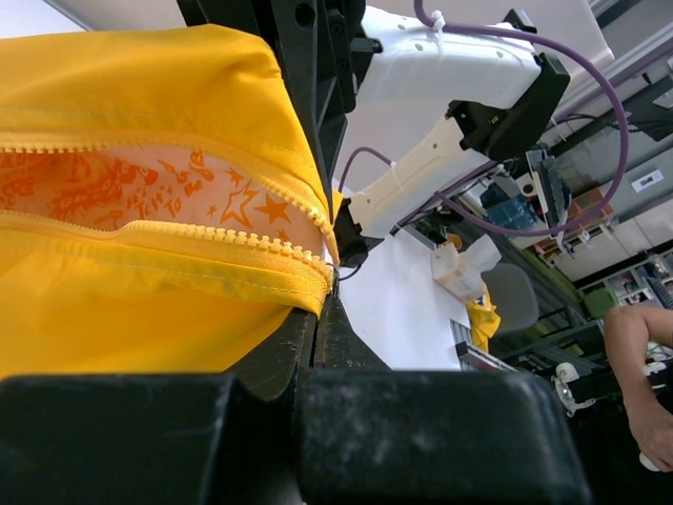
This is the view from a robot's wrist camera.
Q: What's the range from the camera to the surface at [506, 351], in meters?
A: Approximately 3.006 meters
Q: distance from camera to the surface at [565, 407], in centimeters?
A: Approximately 102.0 centimeters
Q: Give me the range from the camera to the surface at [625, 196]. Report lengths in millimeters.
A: Approximately 4211 millimeters
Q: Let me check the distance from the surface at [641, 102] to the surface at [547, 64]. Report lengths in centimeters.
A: Approximately 62.9 centimeters
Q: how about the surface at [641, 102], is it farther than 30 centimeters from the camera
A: Yes
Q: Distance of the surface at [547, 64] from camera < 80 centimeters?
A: Yes
